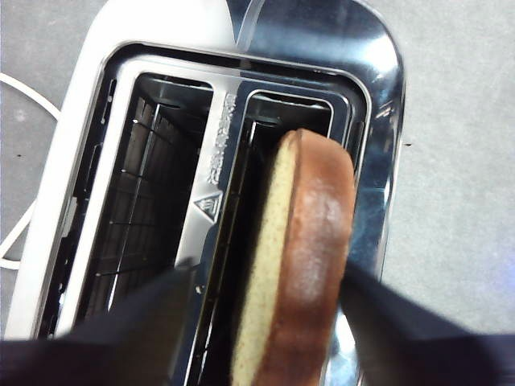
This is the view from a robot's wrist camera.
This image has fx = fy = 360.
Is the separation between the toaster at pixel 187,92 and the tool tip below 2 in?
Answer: No
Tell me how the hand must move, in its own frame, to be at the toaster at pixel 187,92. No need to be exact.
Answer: You'd move 4 cm left, 6 cm up and 8 cm forward.
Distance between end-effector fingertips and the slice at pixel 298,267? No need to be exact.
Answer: It's 3 cm.
